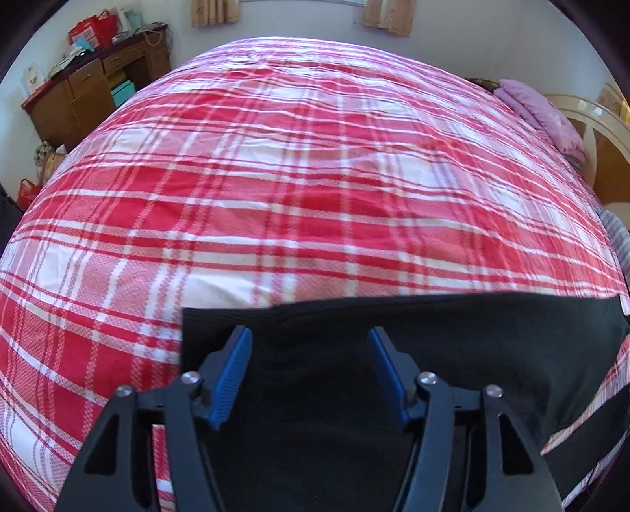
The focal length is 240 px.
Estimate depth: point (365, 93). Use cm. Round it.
32
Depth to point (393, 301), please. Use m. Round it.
0.14
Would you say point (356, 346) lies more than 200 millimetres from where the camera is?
no
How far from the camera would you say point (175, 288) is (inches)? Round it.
5
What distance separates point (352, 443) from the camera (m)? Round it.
0.10
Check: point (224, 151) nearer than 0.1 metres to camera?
no
